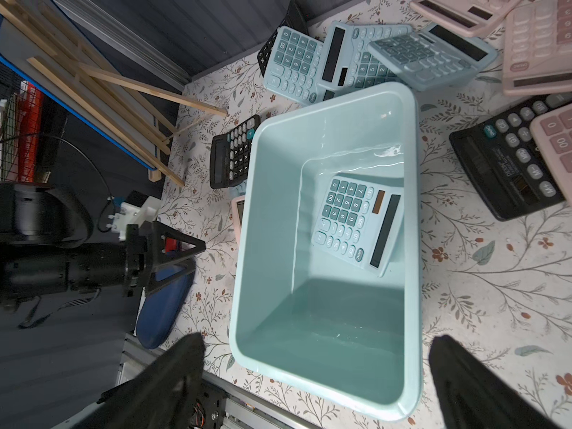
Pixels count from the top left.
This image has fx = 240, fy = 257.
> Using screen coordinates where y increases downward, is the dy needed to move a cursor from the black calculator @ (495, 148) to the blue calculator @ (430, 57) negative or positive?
negative
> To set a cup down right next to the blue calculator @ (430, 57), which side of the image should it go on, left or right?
right
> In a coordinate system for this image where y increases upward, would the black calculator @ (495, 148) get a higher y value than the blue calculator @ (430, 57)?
no
